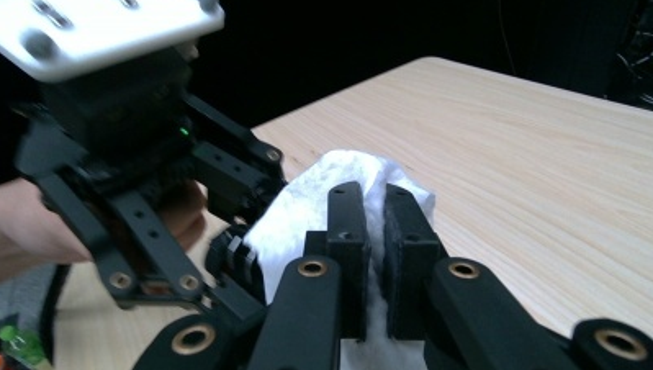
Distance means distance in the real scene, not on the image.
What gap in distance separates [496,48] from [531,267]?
4.407 feet

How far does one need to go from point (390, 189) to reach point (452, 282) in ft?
0.12

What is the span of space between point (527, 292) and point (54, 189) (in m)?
0.27

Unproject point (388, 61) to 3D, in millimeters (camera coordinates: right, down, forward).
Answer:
(175, -348, 996)

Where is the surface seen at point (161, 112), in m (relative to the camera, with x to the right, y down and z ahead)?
(-0.066, -0.029, 0.143)

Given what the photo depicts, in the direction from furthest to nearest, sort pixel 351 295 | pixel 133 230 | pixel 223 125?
pixel 223 125 > pixel 133 230 > pixel 351 295

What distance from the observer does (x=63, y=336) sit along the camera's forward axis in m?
0.28

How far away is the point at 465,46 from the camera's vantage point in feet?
3.99

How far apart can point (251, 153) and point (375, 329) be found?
0.366 feet

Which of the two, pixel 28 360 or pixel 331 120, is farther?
pixel 28 360

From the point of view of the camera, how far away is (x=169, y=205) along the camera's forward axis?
183 millimetres

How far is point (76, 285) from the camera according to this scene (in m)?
0.32

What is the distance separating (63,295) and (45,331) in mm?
33

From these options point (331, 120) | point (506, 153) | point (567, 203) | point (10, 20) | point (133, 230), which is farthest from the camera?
point (331, 120)

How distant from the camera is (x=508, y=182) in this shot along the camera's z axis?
33.2cm

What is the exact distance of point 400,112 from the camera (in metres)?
0.48

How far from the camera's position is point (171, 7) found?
0.12 m

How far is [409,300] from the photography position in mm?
73

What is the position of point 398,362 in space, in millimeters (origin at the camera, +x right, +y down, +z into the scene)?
(17, 41, 81)

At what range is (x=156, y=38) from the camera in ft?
0.37

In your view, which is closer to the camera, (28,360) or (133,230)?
(133,230)

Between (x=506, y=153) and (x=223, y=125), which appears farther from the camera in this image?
(x=506, y=153)

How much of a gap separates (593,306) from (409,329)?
0.22m
